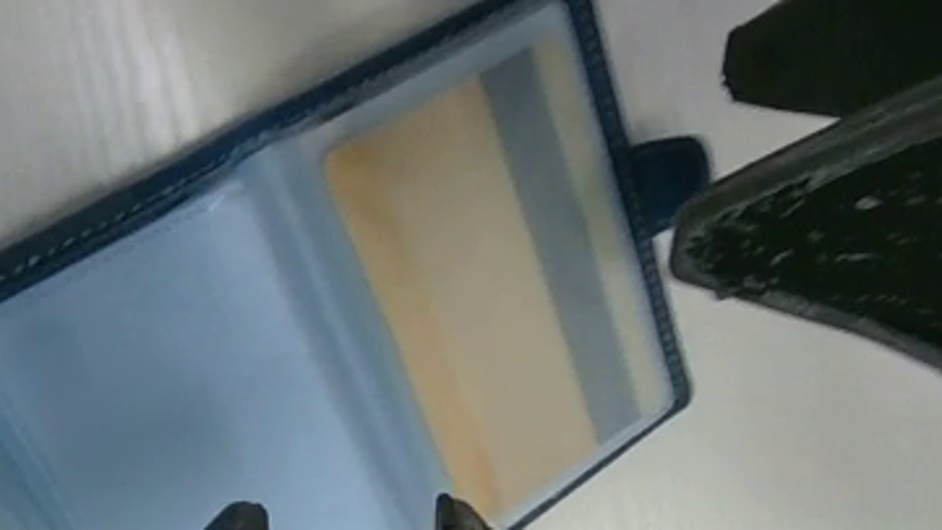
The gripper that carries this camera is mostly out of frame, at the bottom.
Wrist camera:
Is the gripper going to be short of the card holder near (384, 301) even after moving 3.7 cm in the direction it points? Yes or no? Yes
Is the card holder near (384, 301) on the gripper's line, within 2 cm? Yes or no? Yes
